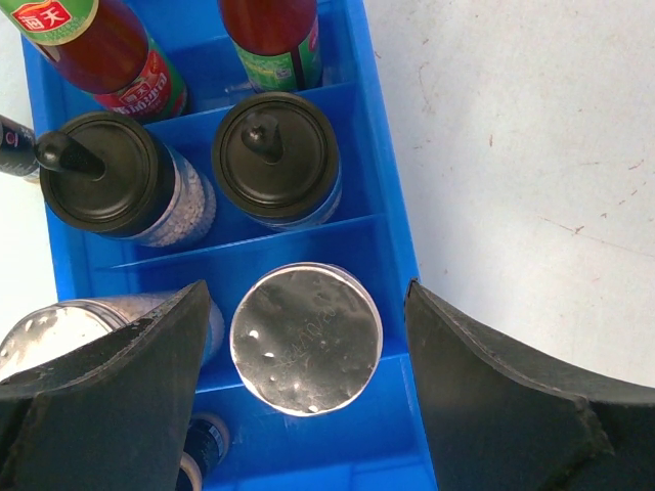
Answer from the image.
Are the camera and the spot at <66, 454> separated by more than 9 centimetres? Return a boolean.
False
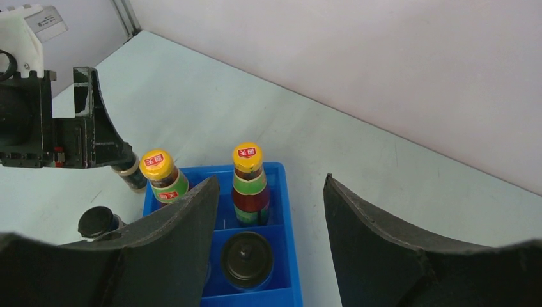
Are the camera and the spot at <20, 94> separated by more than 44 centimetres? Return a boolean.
False
